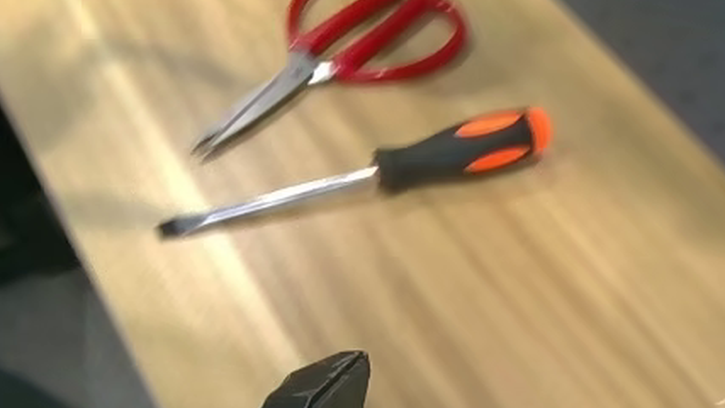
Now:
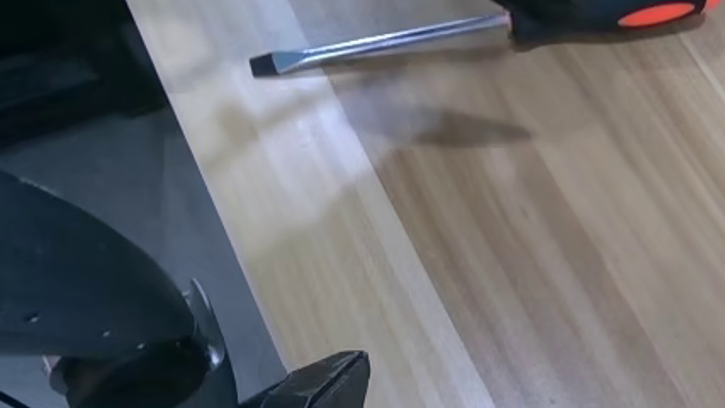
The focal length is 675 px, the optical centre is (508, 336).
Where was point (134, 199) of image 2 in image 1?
[54, 355]
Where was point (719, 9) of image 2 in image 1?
[549, 151]
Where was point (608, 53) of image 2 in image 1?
[463, 192]
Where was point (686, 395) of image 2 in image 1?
out of view
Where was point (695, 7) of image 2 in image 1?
[528, 151]
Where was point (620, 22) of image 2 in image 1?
[469, 168]
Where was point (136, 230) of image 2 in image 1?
[56, 384]
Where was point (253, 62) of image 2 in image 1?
[160, 227]
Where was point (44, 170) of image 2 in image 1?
out of view
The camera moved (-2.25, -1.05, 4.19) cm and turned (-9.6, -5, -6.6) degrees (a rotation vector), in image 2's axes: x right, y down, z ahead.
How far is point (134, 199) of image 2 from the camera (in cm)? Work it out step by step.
Same point in image 1: (54, 355)
Lens distortion: small
Without the rotation = (54, 355) rotated by (9.6, 5, 6.6) degrees = (136, 196)
Parallax in y = 196 - 199 = -3 px, too small to triangulate
Depth ≈ 84.1 cm
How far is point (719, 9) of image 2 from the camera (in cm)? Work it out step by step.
Same point in image 1: (549, 151)
Lens distortion: small
Without the rotation = (549, 151) rotated by (9.6, 5, 6.6) degrees = (643, 30)
Parallax in x = 643 - 719 = -76 px
Pixels from centre = 643 - 508 = 135 px
Depth = (focal length * move right - pixels from centre * move ahead) / parallax = (675 * (-2.25) - 135 * 4.19) / (-76) = (-1518.75 - 565.65) / (-76) = -2084.4 / (-76) = 27.4 cm
